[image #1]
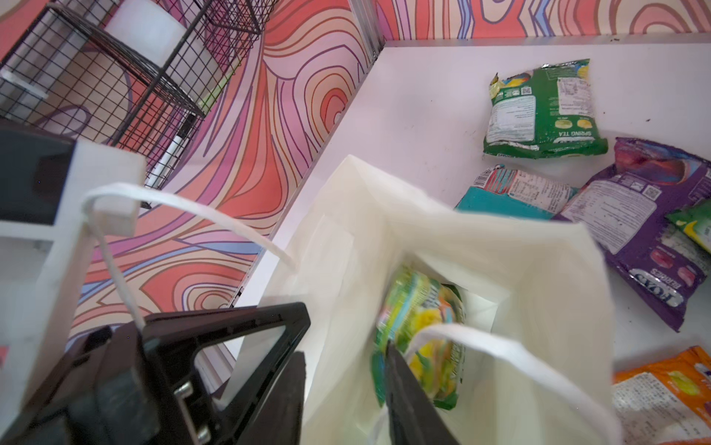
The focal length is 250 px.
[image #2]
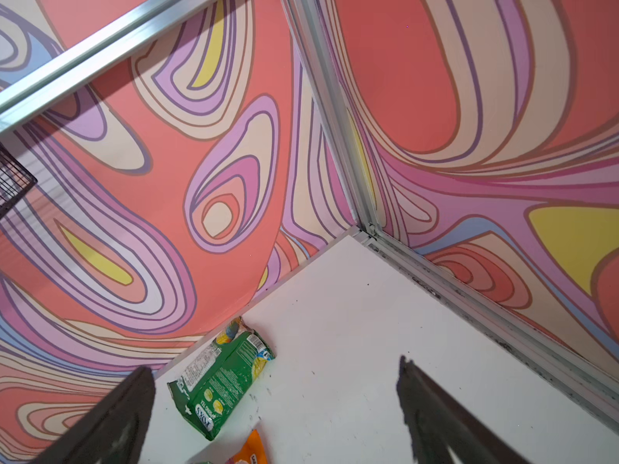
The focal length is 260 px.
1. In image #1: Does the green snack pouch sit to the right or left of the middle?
right
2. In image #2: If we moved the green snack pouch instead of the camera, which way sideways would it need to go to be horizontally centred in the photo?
right
